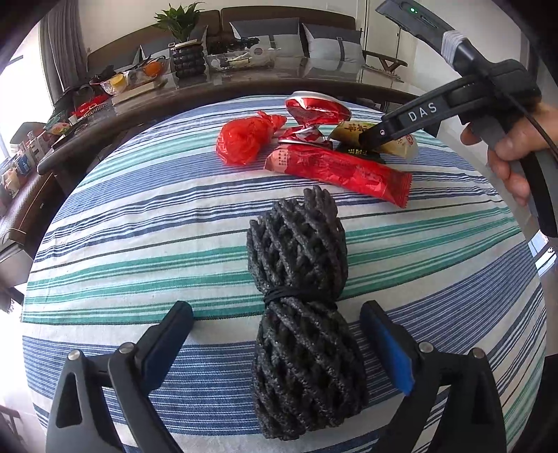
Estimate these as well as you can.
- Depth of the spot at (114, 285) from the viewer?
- 115 millimeters.
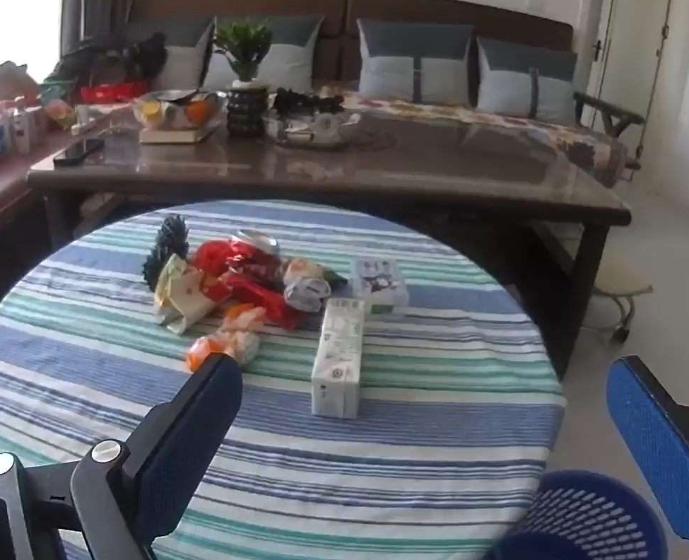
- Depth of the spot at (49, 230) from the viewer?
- 769 millimeters.
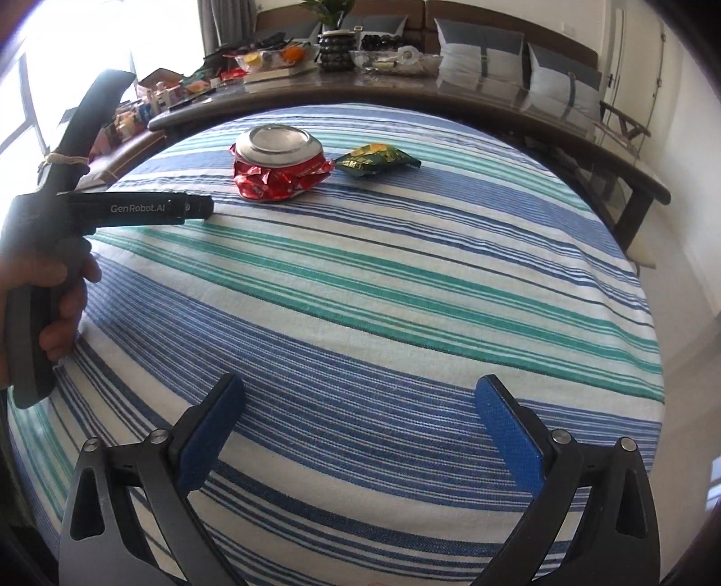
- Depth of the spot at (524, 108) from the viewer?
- 346 millimeters.
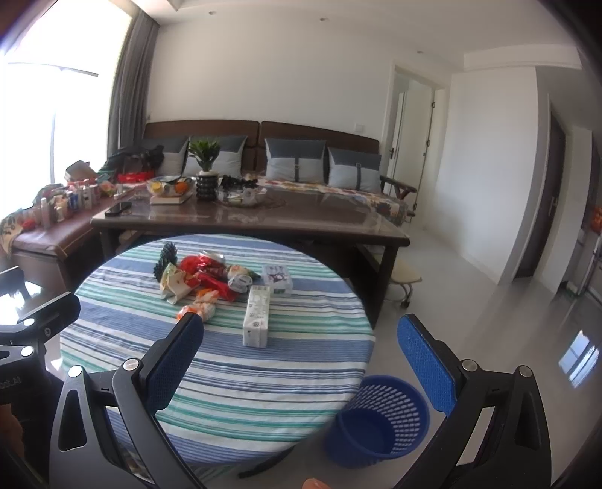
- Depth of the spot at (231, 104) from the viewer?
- 1846 millimeters.
